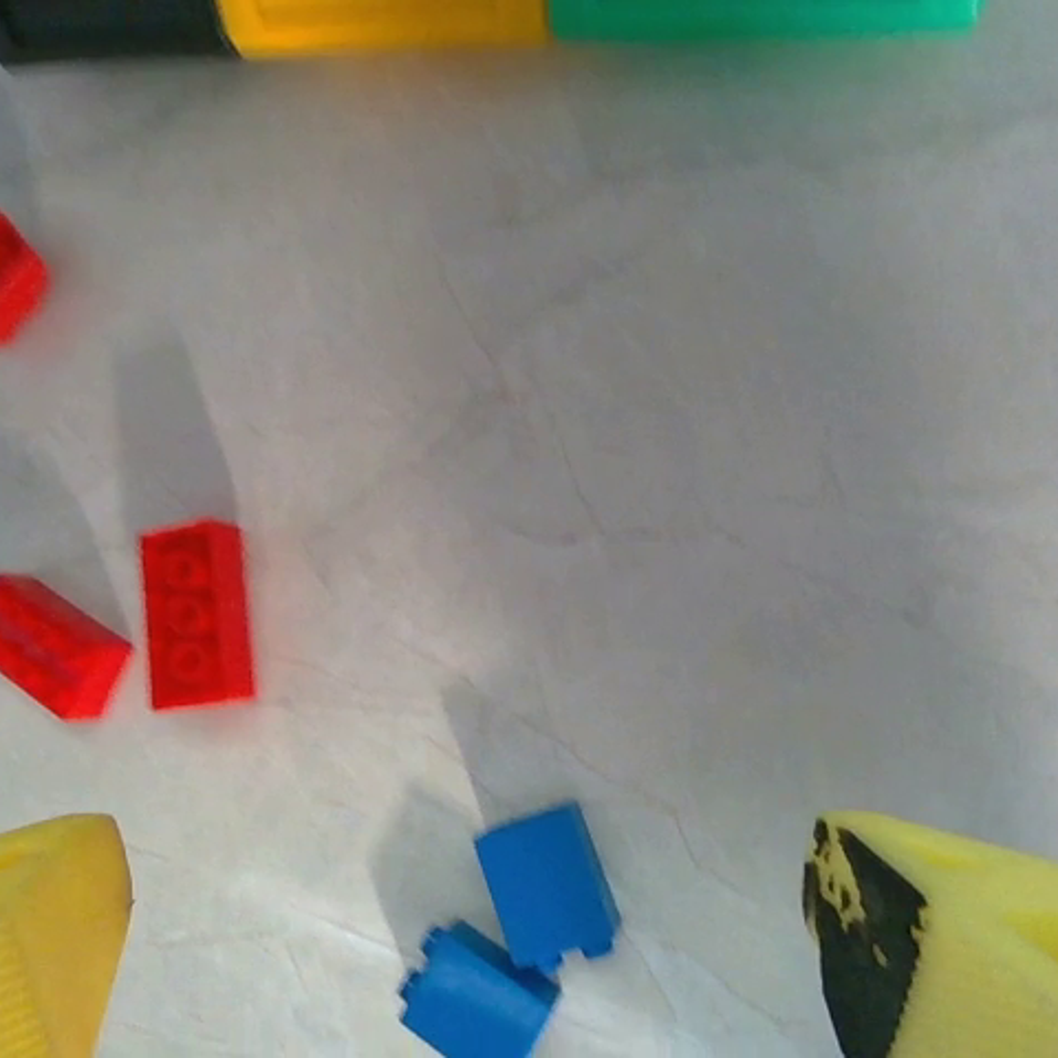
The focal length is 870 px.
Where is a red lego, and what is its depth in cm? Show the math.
Pixel: (31, 638)
Edge pixels: (19, 685), (73, 606)
Size in pixels = √((73 − 19)² + (685 − 606)²) = 96 px
Real size ≈ 3.4 cm
Distance = focal length × real size ÷ size in pixels = 870 × 3.4 ÷ 96 = 30.8 cm
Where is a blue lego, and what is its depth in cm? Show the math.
Pixel: (545, 880)
Edge pixels: (522, 818), (569, 948)
Size in pixels = √((569 − 522)² + (948 − 818)²) = 138 px
Real size ≈ 3.9 cm
Distance = focal length × real size ÷ size in pixels = 870 × 3.9 ÷ 138 = 24.6 cm
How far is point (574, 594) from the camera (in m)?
0.28
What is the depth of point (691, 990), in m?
0.25
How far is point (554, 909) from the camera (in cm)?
25.1
